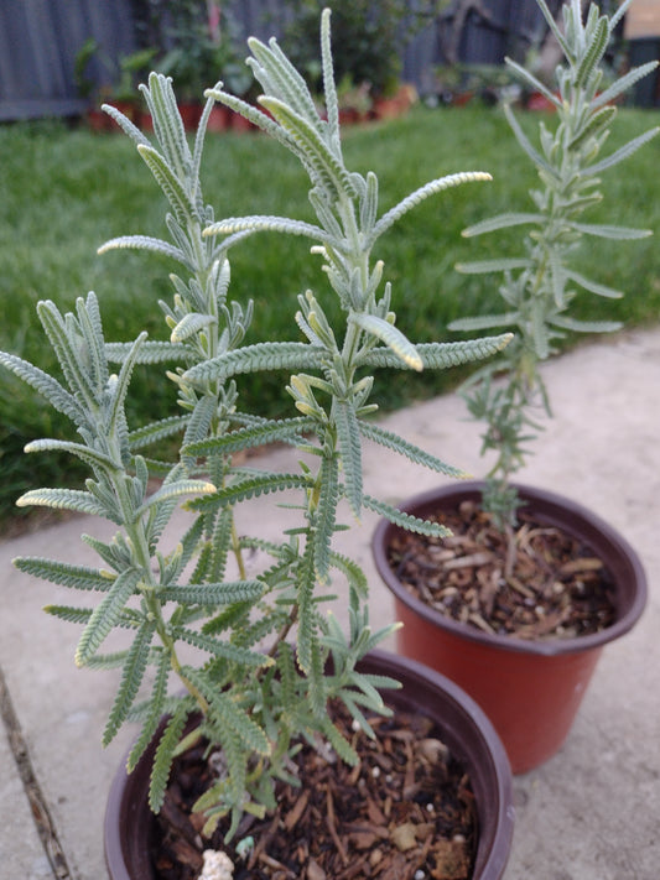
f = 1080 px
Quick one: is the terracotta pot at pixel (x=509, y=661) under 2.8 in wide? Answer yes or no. no
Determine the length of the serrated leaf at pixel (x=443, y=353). 2.0 in end to end.
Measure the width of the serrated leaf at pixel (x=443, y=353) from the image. Just about 0.3 in.
